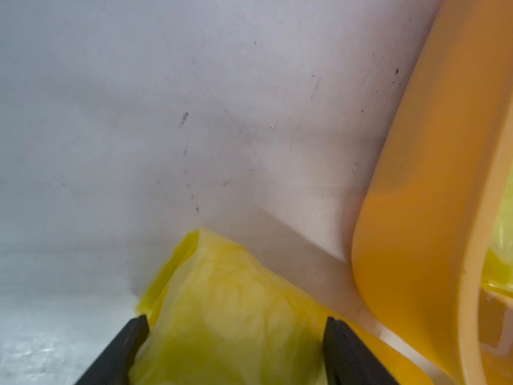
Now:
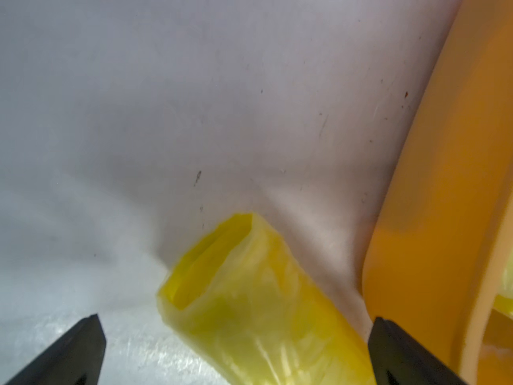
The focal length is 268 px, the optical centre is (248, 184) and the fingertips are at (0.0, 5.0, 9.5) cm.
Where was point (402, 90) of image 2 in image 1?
[393, 66]
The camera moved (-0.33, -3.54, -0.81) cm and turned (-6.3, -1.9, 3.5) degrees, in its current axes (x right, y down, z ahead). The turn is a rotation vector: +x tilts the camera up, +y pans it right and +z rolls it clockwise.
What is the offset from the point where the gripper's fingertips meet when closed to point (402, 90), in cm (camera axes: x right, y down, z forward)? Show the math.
In image 1: (393, 66)
Lens distortion: small
Without the rotation = (393, 66) rotated by (6.3, 1.9, -3.5) degrees = (405, 16)
Parallax in y = 16 - 90 = -74 px
Pixels from centre = 16 - 184 = -168 px
Depth = (focal length × move down - pixels from centre × move ahead) / parallax = (268 × (-3.54) - (-168) × (-0.81)) / (-74) = (-948.72 - 136.08) / (-74) = -1084.8 / (-74) = 14.7 cm
Right of the camera ≈ 8.5 cm
Down from the camera ≈ -4.8 cm
Offset = (right, down, depth) - fingertips = (8.5, -4.8, 14.7) - (0.0, 5.0, 9.5) = (8.5, -9.8, 5.2) cm
Would the fingertips close on that exact spot? no
